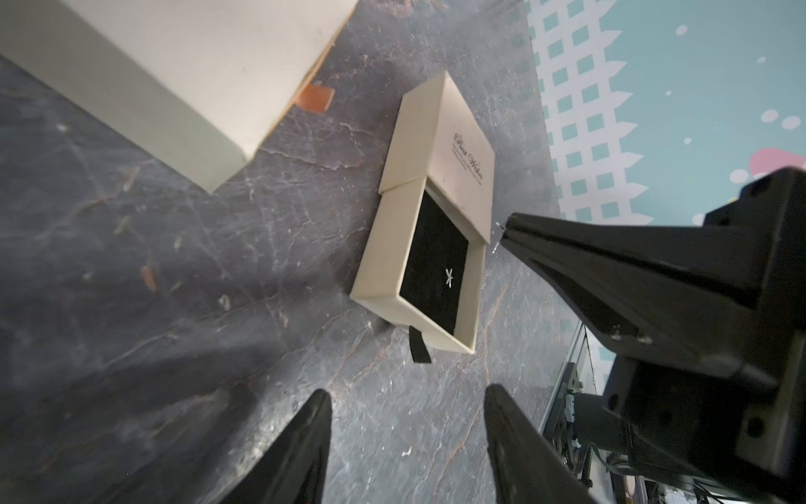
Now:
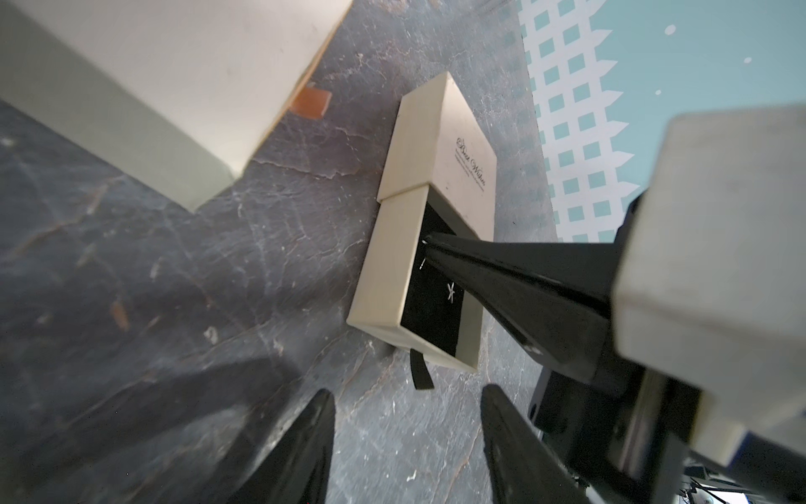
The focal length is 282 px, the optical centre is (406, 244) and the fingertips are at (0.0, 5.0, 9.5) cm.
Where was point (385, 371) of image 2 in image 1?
[383, 351]
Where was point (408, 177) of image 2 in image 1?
[406, 170]
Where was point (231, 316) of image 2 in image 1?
[242, 287]
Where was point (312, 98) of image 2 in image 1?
[317, 94]
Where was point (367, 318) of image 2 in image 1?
[370, 291]
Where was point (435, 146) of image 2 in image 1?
[433, 141]
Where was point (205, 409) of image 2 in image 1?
[219, 365]
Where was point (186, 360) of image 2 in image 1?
[203, 321]
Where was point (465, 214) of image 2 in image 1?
[462, 205]
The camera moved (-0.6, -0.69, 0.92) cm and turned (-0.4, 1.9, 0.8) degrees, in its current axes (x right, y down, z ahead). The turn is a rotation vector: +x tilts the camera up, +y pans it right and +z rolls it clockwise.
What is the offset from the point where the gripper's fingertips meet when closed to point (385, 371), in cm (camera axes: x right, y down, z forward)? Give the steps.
Same point in image 1: (383, 351)
Lens distortion: small
Without the rotation = (383, 351) rotated by (0.4, -1.9, -0.8) degrees = (375, 349)
Disparity in y = 349 - 371 = -22 px
Pixels from centre = 349 - 244 = 105 px
Depth = (focal length * move down - pixels from centre * move ahead) / disparity = (282 * (-0.69) - 105 * 0.92) / (-22) = (-194.58 - 96.6) / (-22) = -291.18 / (-22) = 13.2 cm
Right of the camera ≈ -1.0 cm
Down from the camera ≈ 5.6 cm
From the fingertips = (right, down, depth) - fingertips = (-1.0, 5.6, 13.2) - (0.0, 5.0, 9.5) = (-1.0, 0.6, 3.7) cm
Between the fingers? no
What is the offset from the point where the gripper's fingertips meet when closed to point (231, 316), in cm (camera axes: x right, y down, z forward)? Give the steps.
Same point in image 1: (242, 287)
Lens distortion: small
Without the rotation = (242, 287) rotated by (0.4, -1.9, -0.8) degrees = (230, 288)
Disparity in y = 288 - 316 = -28 px
Pixels from centre = 288 - 244 = 44 px
Depth = (focal length * move down - pixels from centre * move ahead) / disparity = (282 * (-0.69) - 44 * 0.92) / (-28) = (-194.58 - 40.48) / (-28) = -235.06 / (-28) = 8.4 cm
Right of the camera ≈ -5.2 cm
Down from the camera ≈ 2.0 cm
From the fingertips = (right, down, depth) - fingertips = (-5.2, 2.0, 8.4) - (0.0, 5.0, 9.5) = (-5.2, -3.0, -1.1) cm
Between the fingers? no
